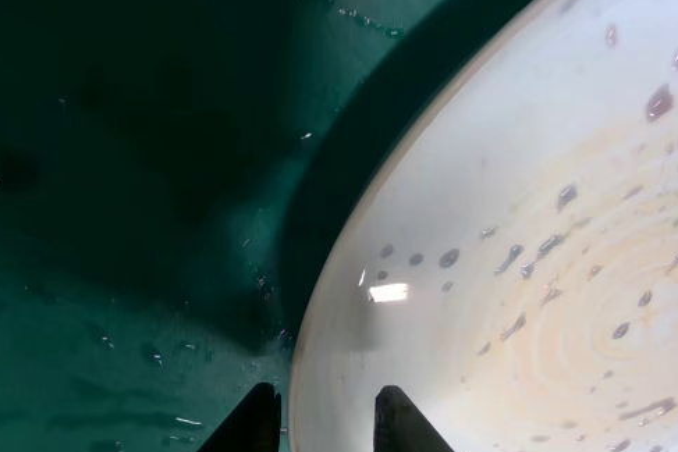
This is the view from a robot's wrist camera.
How far is the white plate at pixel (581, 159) laterally from where the fingertips are?

Right: 0.05m.

Does the robot need to move its hand up or down, as its camera sees things, to point at the white plate?

Up.

Give me the depth of the white plate.

0.09m.

